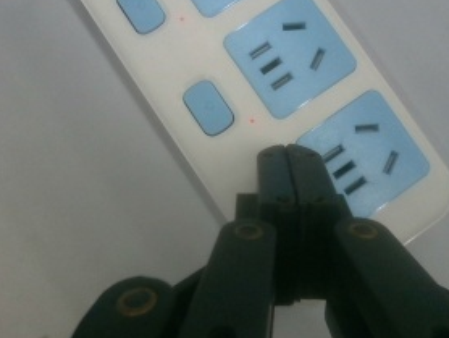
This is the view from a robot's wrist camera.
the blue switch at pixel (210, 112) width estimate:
1.1 cm.
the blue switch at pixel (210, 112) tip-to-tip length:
1.7 cm.
